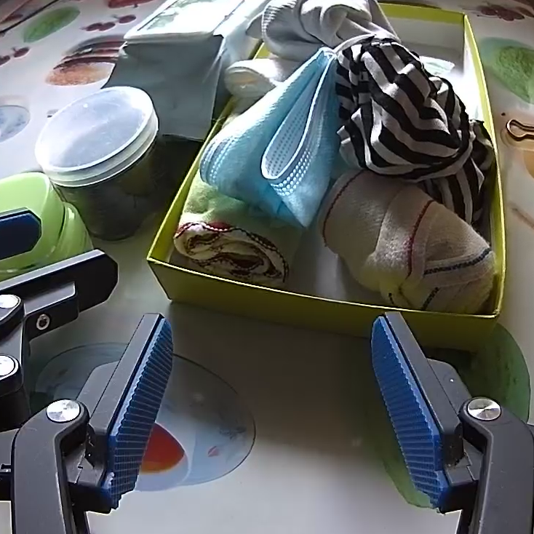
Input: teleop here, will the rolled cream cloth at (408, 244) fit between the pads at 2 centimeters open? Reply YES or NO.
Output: NO
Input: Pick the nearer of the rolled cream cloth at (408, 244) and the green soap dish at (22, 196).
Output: the rolled cream cloth
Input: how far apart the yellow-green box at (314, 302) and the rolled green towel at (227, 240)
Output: 5.0 centimeters
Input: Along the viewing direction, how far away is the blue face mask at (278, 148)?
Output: 18.9 centimeters
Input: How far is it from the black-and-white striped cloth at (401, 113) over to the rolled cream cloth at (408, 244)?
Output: 5.0 centimeters
